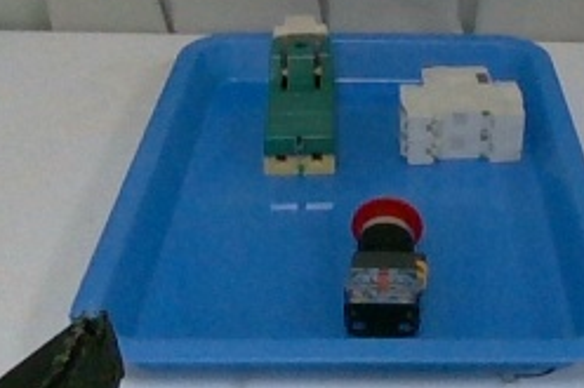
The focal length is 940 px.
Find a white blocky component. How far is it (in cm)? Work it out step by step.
Location: (460, 114)
Edges: (401, 115), (523, 115)
Apparent span = 523 - 401 = 122 px
Actual span: about 7.7 cm
Depth = focal length * actual span / apparent span = 940 * 7.7 / 122 = 59.3 cm
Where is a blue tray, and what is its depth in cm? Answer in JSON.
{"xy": [220, 262], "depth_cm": 51.1}
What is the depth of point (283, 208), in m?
0.555
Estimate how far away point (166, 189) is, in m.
0.545
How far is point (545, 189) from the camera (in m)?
0.566
